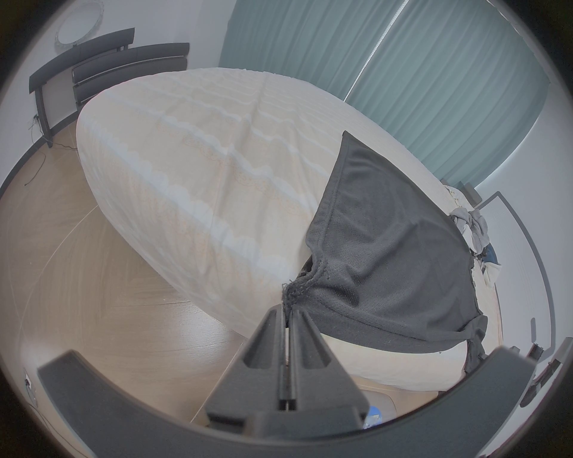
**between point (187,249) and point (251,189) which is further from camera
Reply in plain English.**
point (251,189)

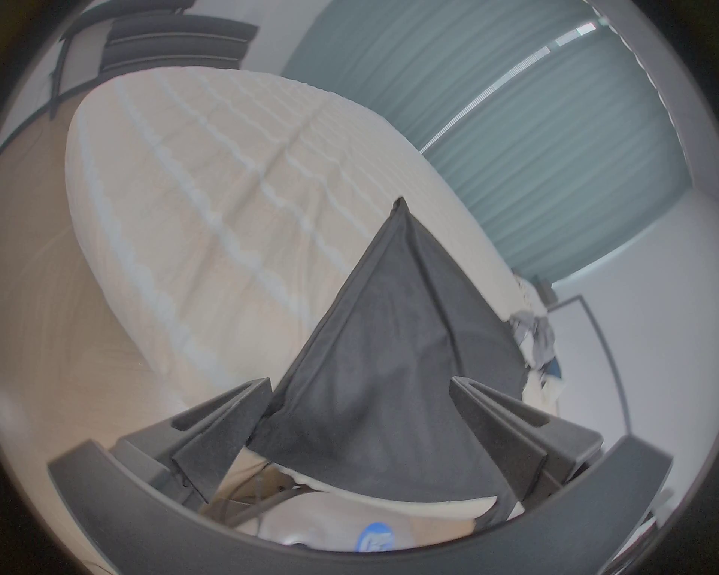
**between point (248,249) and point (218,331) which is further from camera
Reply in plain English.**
point (248,249)

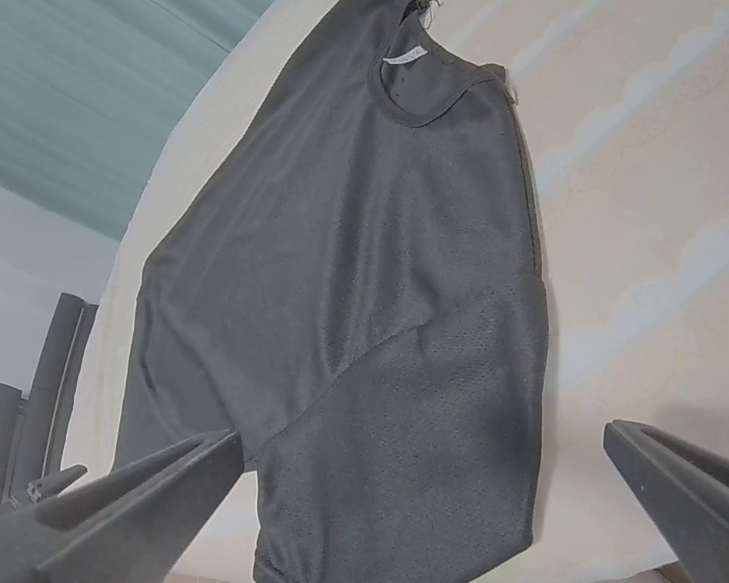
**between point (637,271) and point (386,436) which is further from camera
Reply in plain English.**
point (386,436)

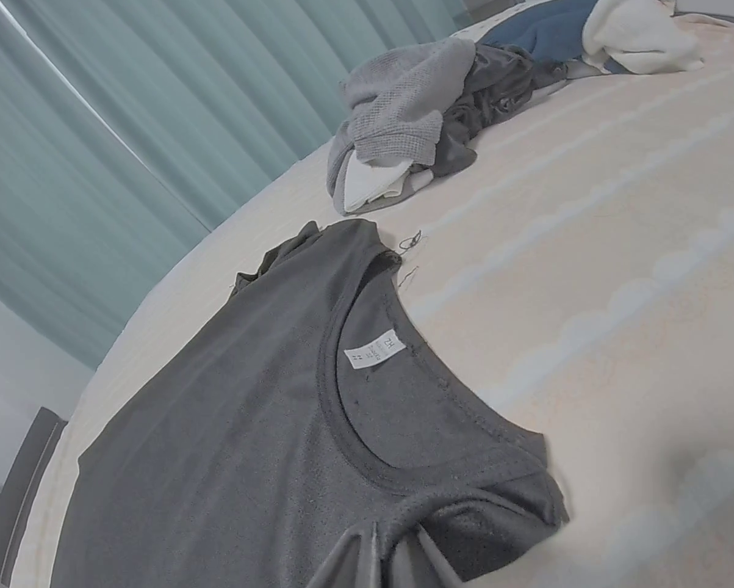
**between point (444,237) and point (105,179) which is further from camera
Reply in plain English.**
point (105,179)

